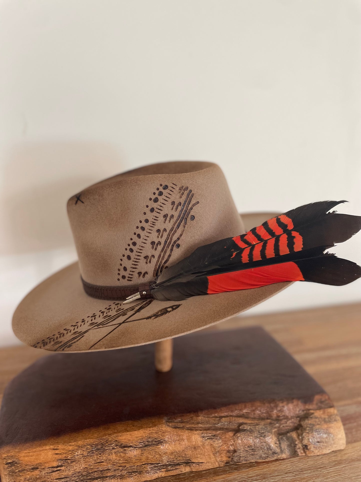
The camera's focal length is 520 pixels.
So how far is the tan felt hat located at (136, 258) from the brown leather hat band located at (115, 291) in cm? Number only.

5.0

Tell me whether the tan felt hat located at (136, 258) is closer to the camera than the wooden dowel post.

yep

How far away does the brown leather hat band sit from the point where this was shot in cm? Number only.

61.6

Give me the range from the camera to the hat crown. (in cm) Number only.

59.3

